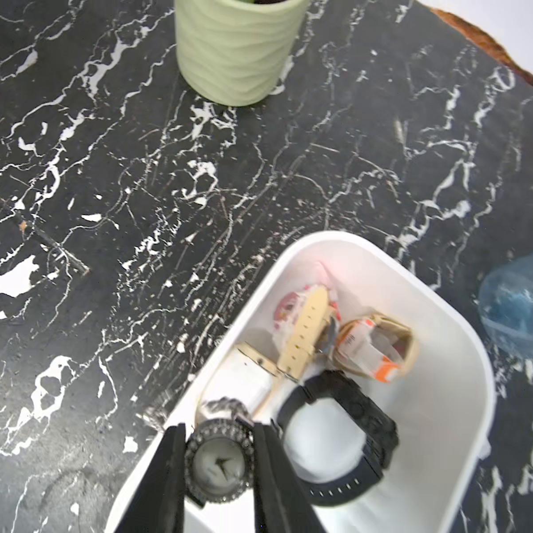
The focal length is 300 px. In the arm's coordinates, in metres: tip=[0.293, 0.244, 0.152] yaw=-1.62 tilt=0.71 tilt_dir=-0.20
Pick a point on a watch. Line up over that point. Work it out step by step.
Watch: pixel (333, 385)
Going straight down, the gripper lands at: (238, 441)
Offset right in the picture: about 0.089 m
Offset up in the picture: about 0.002 m
Picture right, in the arm's axes = (cos(yaw), sin(yaw)) = (cos(-1.62), sin(-1.62)) = (-0.049, -0.999)
Picture up, in the arm's axes = (-sin(yaw), cos(yaw)) = (0.999, -0.049)
Move = offset right * picture right + offset up * picture up = 0.089 * (-0.049, -0.999) + 0.002 * (0.999, -0.049) = (-0.002, -0.089) m
Target = tip + move = (0.293, 0.244) + (-0.002, -0.089) = (0.291, 0.155) m
Length of the move = sqrt((-0.002)^2 + (-0.089)^2) = 0.089 m
Lined up before moving (within 0.02 m)? 0.089 >= 0.02, so no
